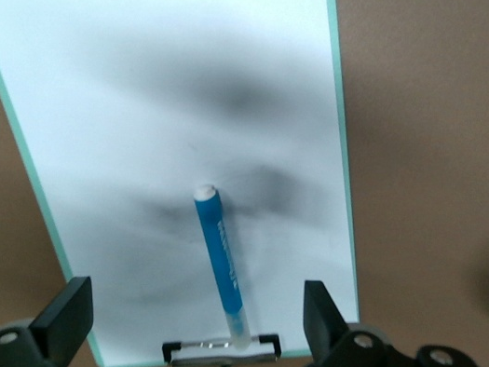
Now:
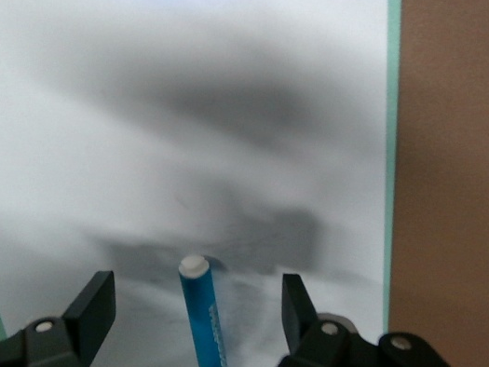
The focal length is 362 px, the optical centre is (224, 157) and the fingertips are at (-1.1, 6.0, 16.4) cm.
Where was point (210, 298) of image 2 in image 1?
[218, 216]
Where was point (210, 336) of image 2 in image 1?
[220, 246]
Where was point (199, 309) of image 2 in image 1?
[210, 225]
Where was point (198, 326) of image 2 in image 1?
[210, 237]
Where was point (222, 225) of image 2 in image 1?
[223, 163]
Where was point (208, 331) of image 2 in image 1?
[218, 241]
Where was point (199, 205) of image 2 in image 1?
[205, 147]
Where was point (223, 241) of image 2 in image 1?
[224, 174]
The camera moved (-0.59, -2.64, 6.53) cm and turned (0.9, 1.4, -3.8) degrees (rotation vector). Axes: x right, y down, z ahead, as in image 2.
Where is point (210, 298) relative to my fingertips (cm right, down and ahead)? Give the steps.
Same point in image 1: (218, 216)
Lens distortion: small
Without the rotation = (218, 216) rotated by (-0.9, -1.4, 3.8) degrees = (205, 221)
Shift in y = 221 - 298 = -77 px
Pixels from centre = 221 - 157 = 64 px
Depth = (focal length × move down - pixels from centre × move ahead) / shift = (362 × (-2.64) - 64 × 6.53) / (-77) = (-955.68 - 417.92) / (-77) = -1373.6 / (-77) = 17.8 cm
Right of the camera = (x - centre x) × depth / focal length = (210 - 224) × 17.8 / 362 = -0.7 cm
Down from the camera = (y - centre y) × depth / focal length = (298 - 157) × 17.8 / 362 = 6.9 cm
Offset = (right, down, depth) - fingertips = (-0.7, 6.9, 17.8) - (-1.1, 6.0, 16.4) = (0.4, 0.9, 1.4) cm
Would the fingertips close on that exact spot? maybe
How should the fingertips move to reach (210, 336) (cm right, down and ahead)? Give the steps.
Same point in image 1: (220, 246)
Lens distortion: small
Without the rotation = (220, 246) rotated by (-0.9, -1.4, 3.8) degrees = (205, 251)
Shift in y = 251 - 336 = -85 px
Pixels from centre = 251 - 157 = 94 px
Depth = (focal length × move down - pixels from centre × move ahead) / shift = (362 × (-2.64) - 94 × 6.53) / (-85) = (-955.68 - 613.82) / (-85) = -1569.5 / (-85) = 18.5 cm
Right of the camera ≈ -0.7 cm
Down from the camera ≈ 9.3 cm
Offset = (right, down, depth) - fingertips = (-0.7, 9.3, 18.5) - (-1.1, 6.0, 16.4) = (0.4, 3.3, 2.1) cm
Would the fingertips close on that exact spot? no
